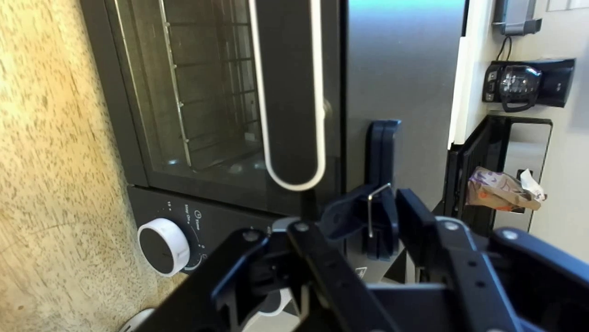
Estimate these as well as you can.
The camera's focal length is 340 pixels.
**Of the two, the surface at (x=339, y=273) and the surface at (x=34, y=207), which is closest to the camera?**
surface at (x=339, y=273)

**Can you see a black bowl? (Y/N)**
N

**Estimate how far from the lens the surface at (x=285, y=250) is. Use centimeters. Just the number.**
11.8

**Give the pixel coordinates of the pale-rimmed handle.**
(x=317, y=152)

